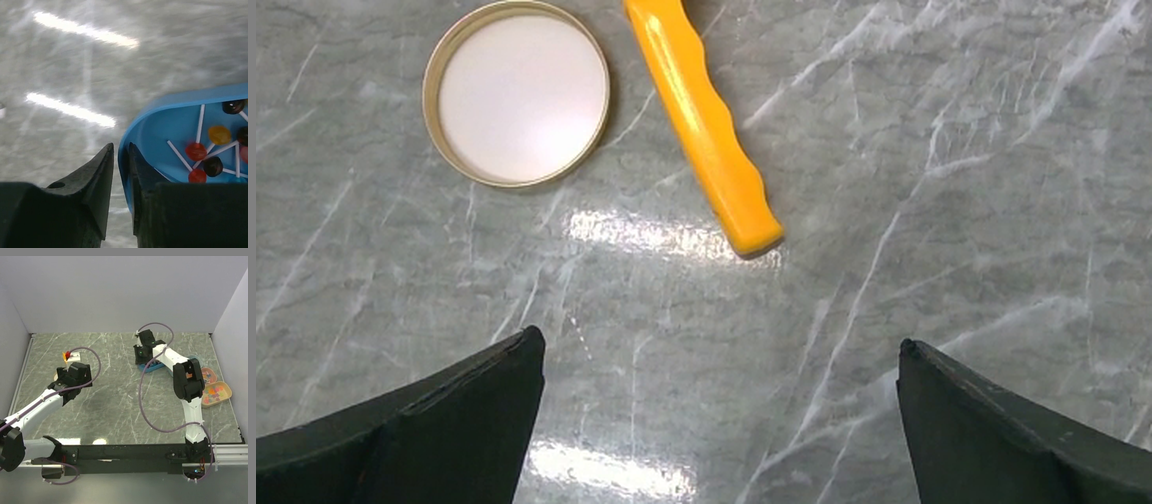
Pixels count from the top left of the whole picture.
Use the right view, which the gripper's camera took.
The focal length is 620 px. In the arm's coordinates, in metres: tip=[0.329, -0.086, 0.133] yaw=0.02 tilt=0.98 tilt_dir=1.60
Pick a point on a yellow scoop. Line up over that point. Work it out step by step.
Yellow scoop: at (693, 69)
Going straight down, the gripper lands at: (737, 345)
Gap right in the image: about -0.017 m
Gap up in the image: about 0.110 m
Image right, in the arm's axes = (cos(yaw), sin(yaw)) = (cos(0.02), sin(0.02)) = (1.000, 0.020)
Image up, in the arm's axes = (-sin(yaw), cos(yaw)) = (-0.020, 1.000)
Move = gap right * image right + gap up * image up = -0.017 * (1.000, 0.020) + 0.110 * (-0.020, 1.000) = (-0.019, 0.110) m
Goal = tip + move = (0.329, -0.086) + (-0.019, 0.110) = (0.310, 0.024) m
Distance to move = sqrt((-0.019)^2 + 0.110^2) = 0.112 m
Lined up to begin with (within 0.02 m)? 0.112 >= 0.02, so no
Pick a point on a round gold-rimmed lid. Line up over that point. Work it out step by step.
Round gold-rimmed lid: at (516, 92)
Going straight down, the gripper lands at: (737, 345)
Gap right in the image: about -0.102 m
Gap up in the image: about 0.115 m
Image right, in the arm's axes = (cos(yaw), sin(yaw)) = (cos(0.02), sin(0.02)) = (1.000, 0.020)
Image up, in the arm's axes = (-sin(yaw), cos(yaw)) = (-0.020, 1.000)
Move = gap right * image right + gap up * image up = -0.102 * (1.000, 0.020) + 0.115 * (-0.020, 1.000) = (-0.104, 0.113) m
Goal = tip + move = (0.329, -0.086) + (-0.104, 0.113) = (0.225, 0.027) m
Distance to move = sqrt((-0.104)^2 + 0.113^2) = 0.154 m
Lined up to begin with (within 0.02 m)? 0.154 >= 0.02, so no
